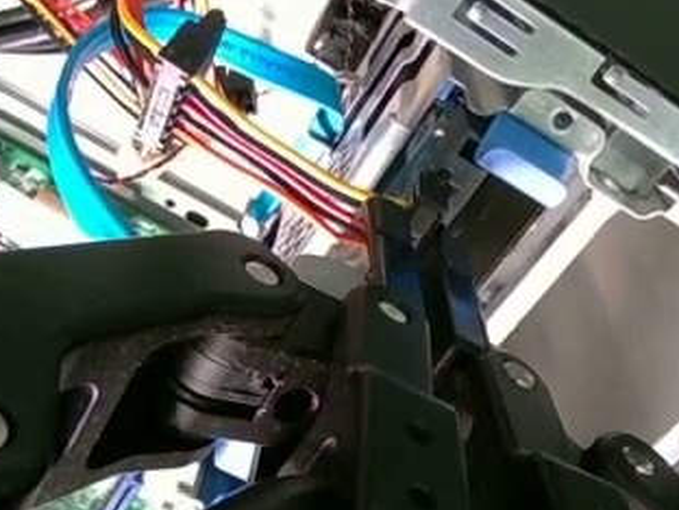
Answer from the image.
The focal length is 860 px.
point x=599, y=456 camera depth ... 11.7 centimetres
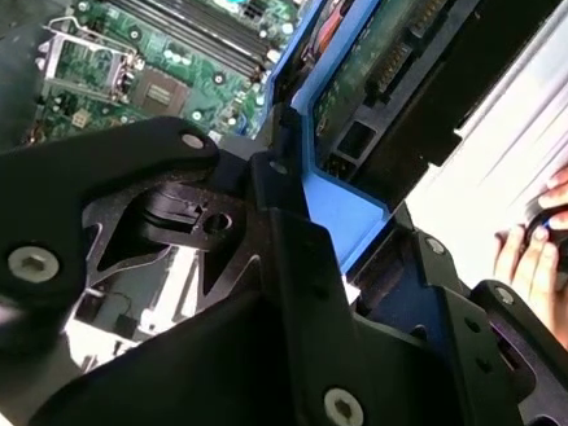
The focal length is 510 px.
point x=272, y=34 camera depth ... 39.7 centimetres
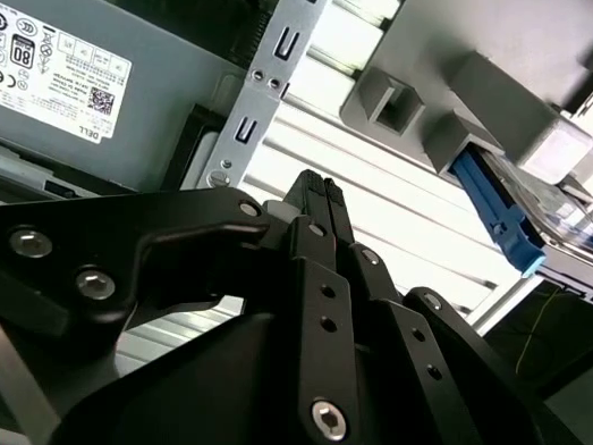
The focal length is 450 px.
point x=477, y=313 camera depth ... 48.2 centimetres
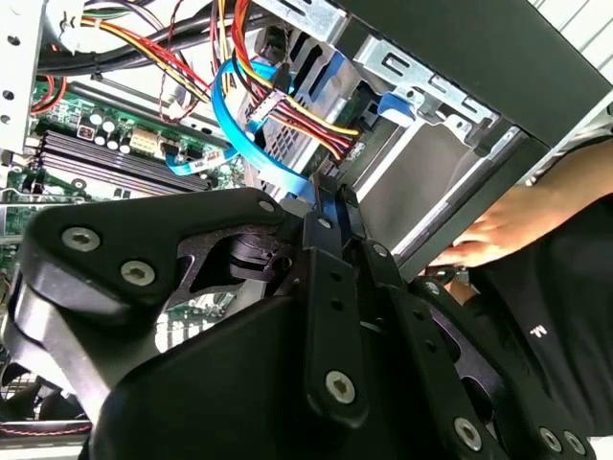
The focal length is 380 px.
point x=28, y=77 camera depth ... 12.7 centimetres
